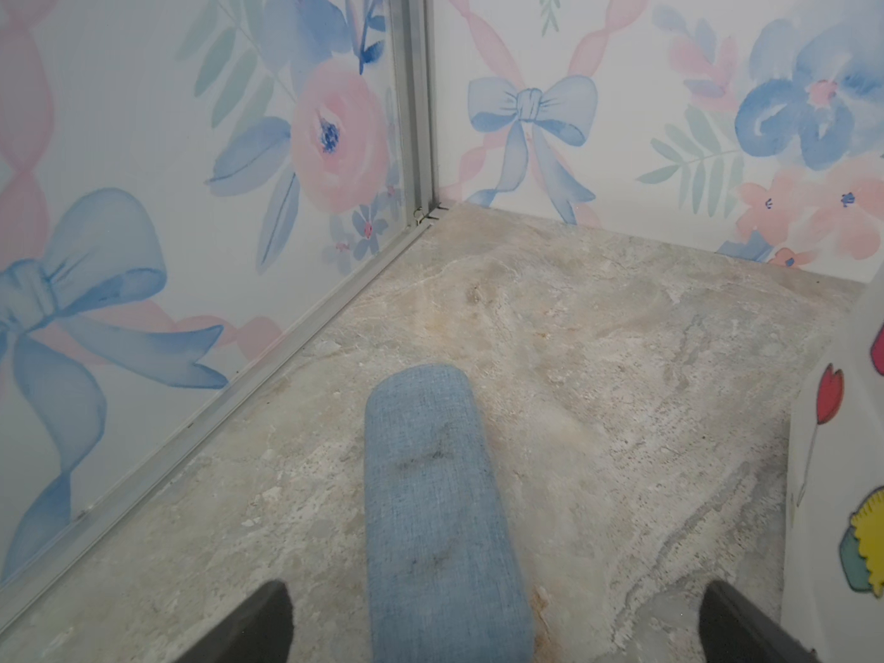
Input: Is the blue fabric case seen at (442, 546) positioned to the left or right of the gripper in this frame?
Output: Easy: left.
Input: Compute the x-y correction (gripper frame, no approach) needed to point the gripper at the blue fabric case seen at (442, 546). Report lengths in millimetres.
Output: Go 23 mm left and 47 mm down.
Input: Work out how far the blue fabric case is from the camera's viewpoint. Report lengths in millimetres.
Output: Its depth is about 164 mm.
